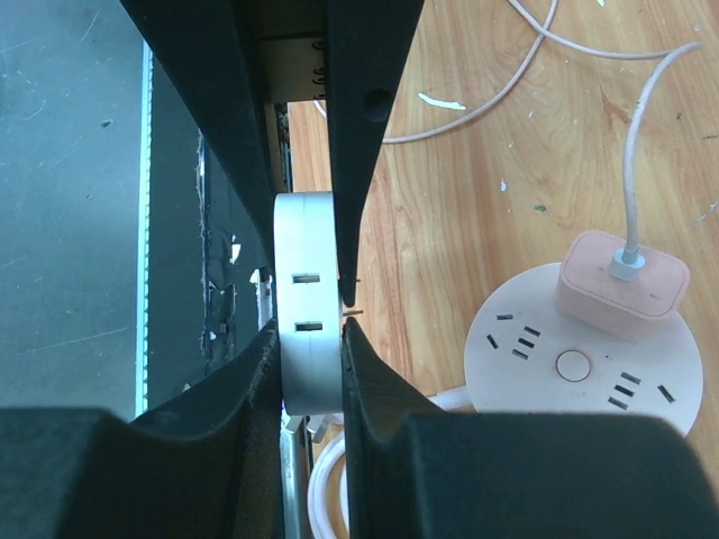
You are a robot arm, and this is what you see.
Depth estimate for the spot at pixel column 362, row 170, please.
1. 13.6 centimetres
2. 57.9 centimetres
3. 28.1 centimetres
1

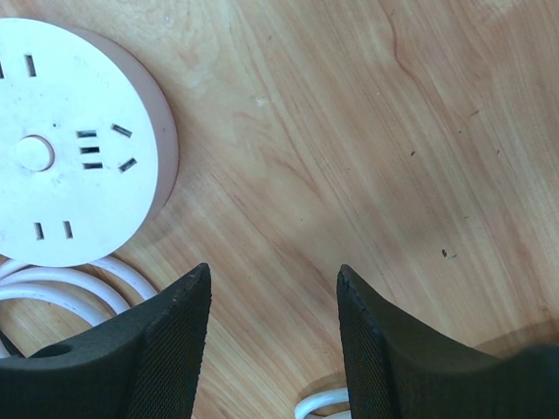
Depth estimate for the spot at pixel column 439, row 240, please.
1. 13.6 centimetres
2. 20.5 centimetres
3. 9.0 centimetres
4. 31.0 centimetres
2

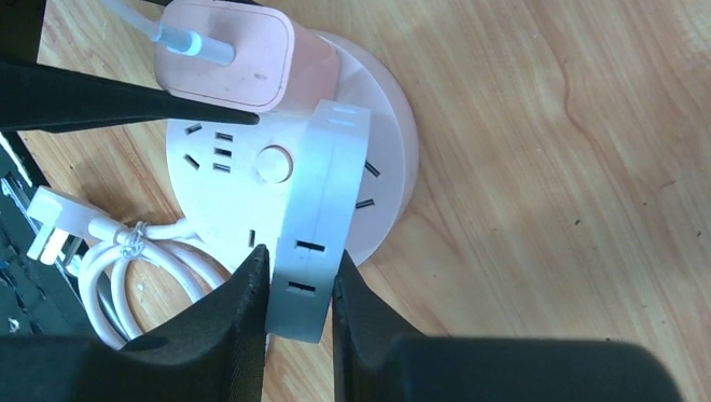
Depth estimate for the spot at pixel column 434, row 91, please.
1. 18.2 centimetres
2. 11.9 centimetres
1

